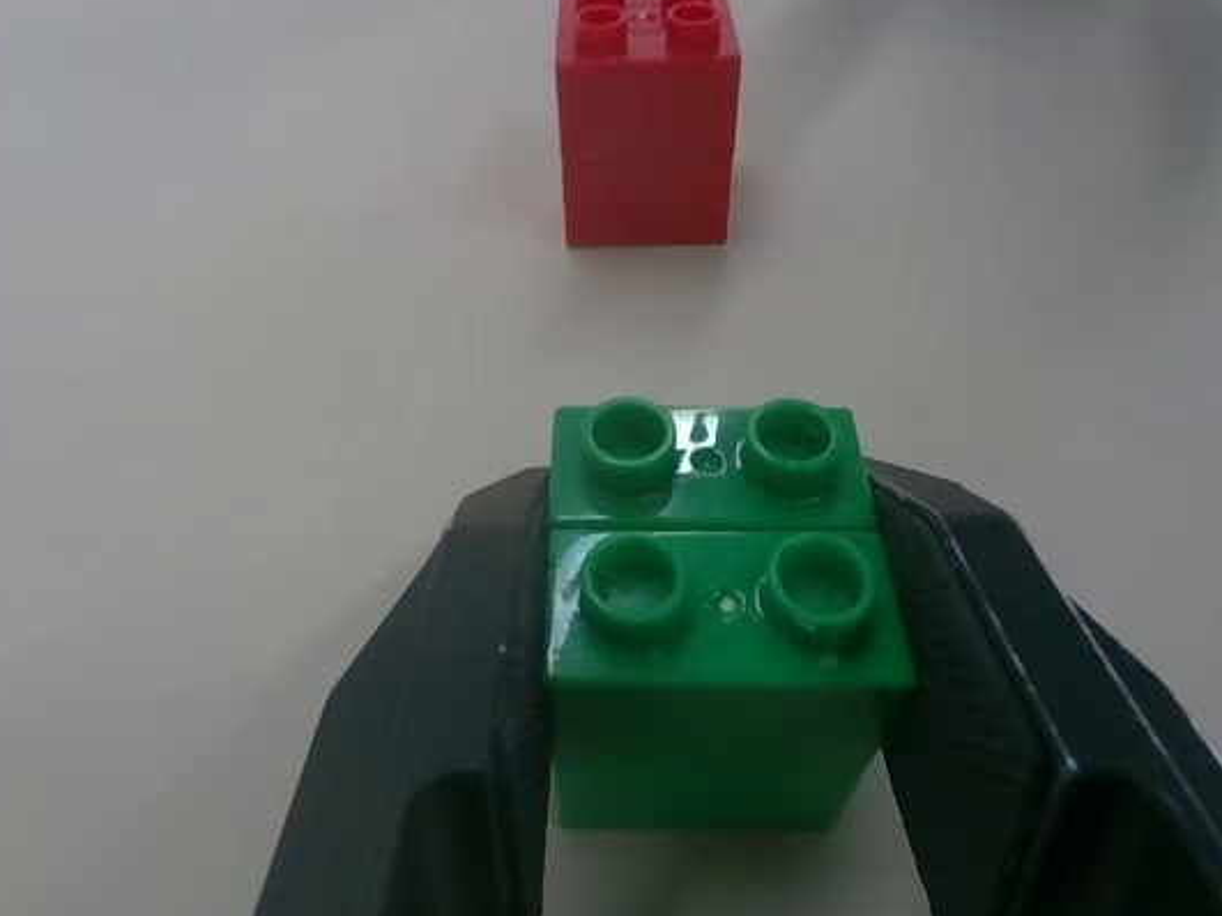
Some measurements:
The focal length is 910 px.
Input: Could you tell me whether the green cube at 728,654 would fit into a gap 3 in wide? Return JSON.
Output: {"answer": true}
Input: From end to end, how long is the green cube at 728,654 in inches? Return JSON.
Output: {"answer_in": 1.6}
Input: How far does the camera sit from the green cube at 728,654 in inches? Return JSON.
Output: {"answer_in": 2.9}
